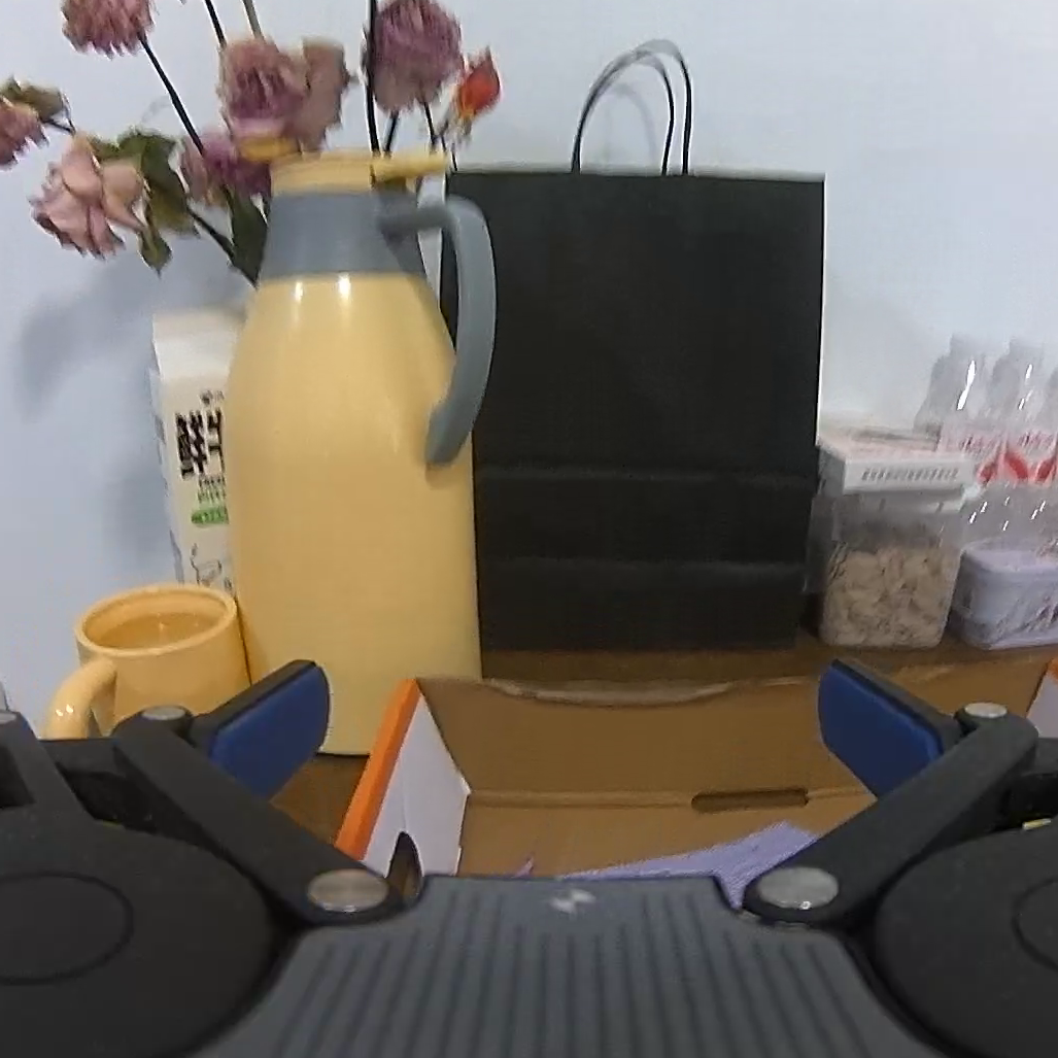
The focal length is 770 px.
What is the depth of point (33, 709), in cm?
68.2
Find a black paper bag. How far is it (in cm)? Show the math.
Pixel: (646, 423)
Opposite edges: (635, 174), (635, 647)
Span in pixels = 647 - 174 = 473 px
True span ≈ 32.0 cm
Distance from the camera = focal length * true span / span in pixels = 770 * 32.0 / 473 = 52.1 cm
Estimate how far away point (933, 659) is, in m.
0.503
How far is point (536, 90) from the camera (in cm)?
55.1
